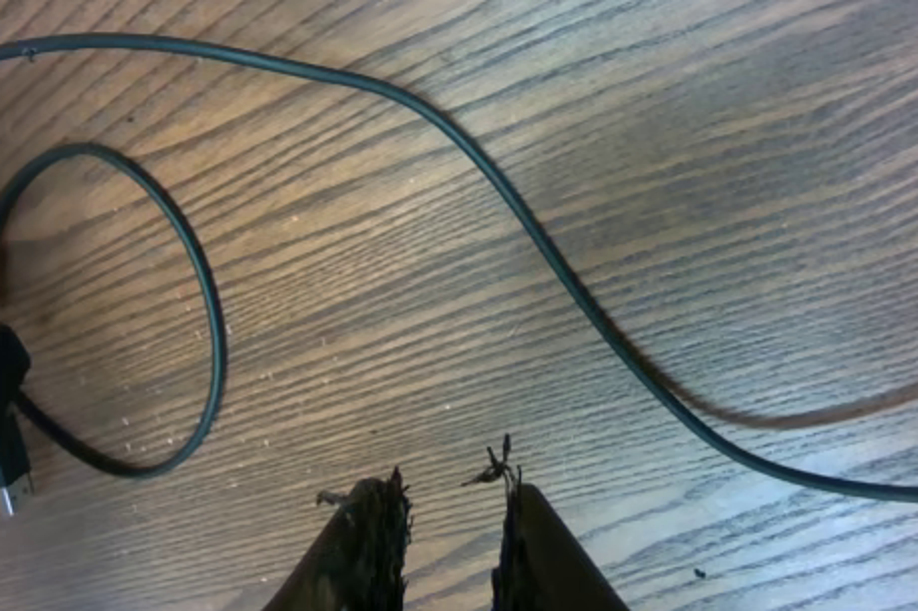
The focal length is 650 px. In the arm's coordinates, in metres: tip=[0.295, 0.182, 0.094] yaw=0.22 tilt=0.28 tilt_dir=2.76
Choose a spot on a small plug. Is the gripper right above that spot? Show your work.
Small plug: pixel (7, 477)
Going straight down, the gripper lands at: (542, 304)
Offset right in the picture ≈ -0.205 m
Offset up in the picture ≈ -0.085 m
Picture right, in the arm's axes = (cos(yaw), sin(yaw)) = (cos(0.22), sin(0.22)) = (0.976, 0.218)
Picture up, in the arm's axes = (-sin(yaw), cos(yaw)) = (-0.218, 0.976)
Move = offset right × picture right + offset up × picture up = -0.205 × (0.976, 0.218) + (-0.085) × (-0.218, 0.976) = (-0.182, -0.128) m
Goal = tip + move = (0.295, 0.182) + (-0.182, -0.128) = (0.113, 0.054) m
Length of the move = √((-0.182)² + (-0.128)²) = 0.223 m
Lined up (within 0.02 m)? 0.223 ≥ 0.02, so no
